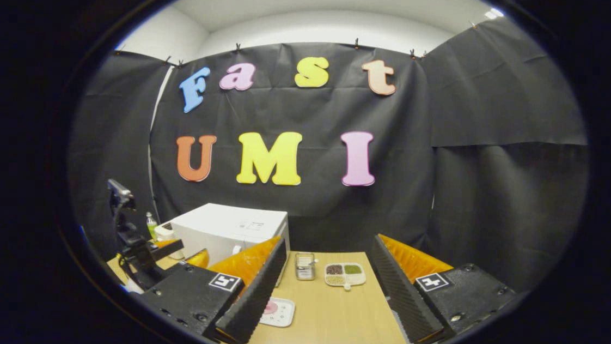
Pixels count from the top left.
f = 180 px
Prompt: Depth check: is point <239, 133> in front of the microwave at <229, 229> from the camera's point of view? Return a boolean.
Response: False

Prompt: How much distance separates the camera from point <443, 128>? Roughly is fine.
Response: Approximately 70cm.

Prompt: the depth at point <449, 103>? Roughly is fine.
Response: Approximately 62cm.

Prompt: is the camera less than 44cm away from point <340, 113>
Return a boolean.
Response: False

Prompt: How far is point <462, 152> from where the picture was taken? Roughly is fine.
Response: Approximately 58cm.

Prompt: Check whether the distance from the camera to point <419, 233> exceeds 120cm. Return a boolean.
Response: False

